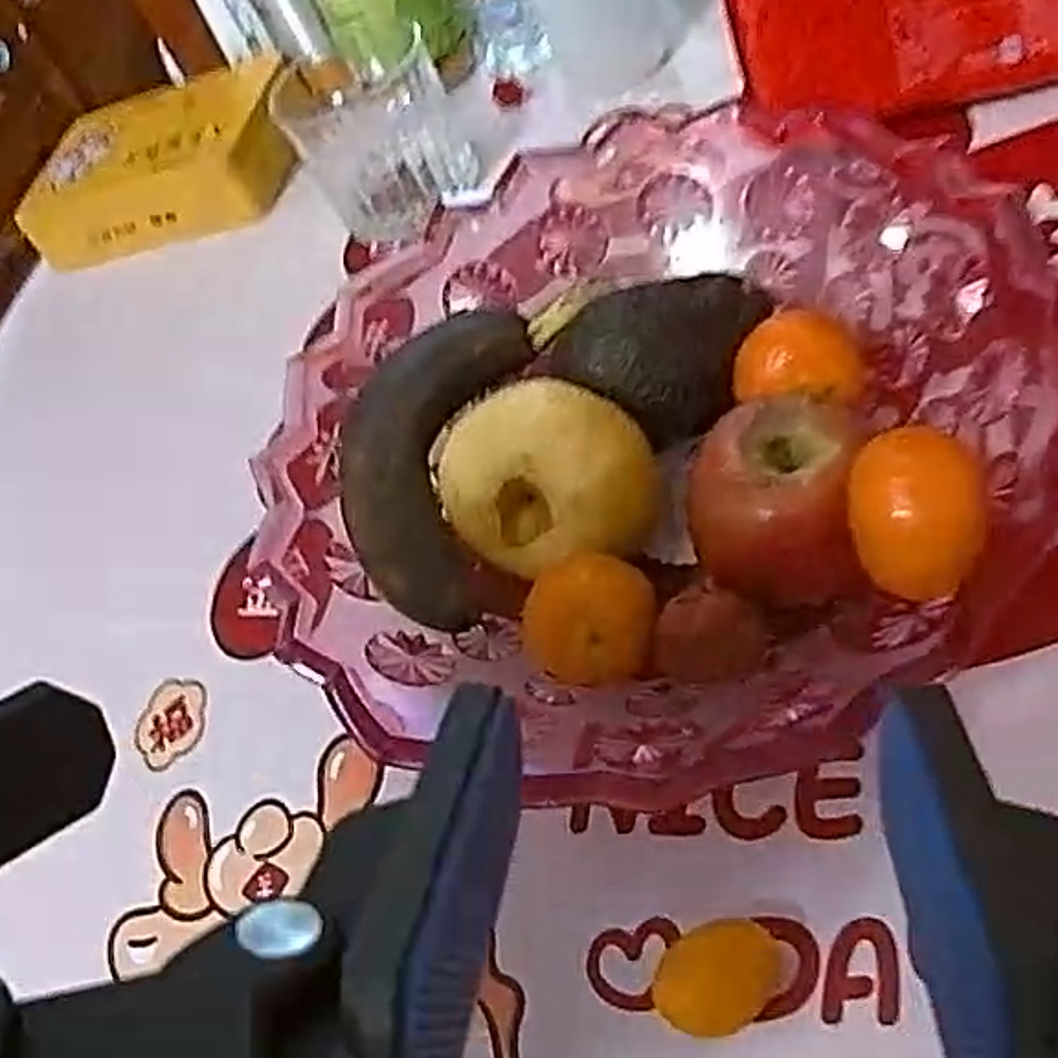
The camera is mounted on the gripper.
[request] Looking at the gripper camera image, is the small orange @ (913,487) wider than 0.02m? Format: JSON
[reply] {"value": true}
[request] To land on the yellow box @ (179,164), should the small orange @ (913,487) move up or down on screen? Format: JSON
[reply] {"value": "up"}
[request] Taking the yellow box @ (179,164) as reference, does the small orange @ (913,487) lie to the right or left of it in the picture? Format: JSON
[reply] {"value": "right"}
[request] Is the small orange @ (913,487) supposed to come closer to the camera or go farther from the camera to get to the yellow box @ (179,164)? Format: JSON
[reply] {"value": "farther"}
